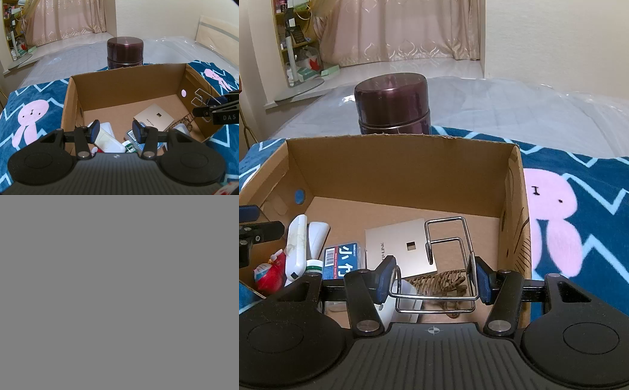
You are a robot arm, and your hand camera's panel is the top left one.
For this image, is the blanket at (32, 108) less than 60 centimetres away from the camera? Answer yes or no.

yes

Distance of the open cardboard box at (125, 78) relative to point (179, 85) (centimetres)?

20.2 centimetres

How far apart, point to point, are the blanket at (32, 108) and the white rectangular block at (107, 141) (centimetres)?

32.6 centimetres

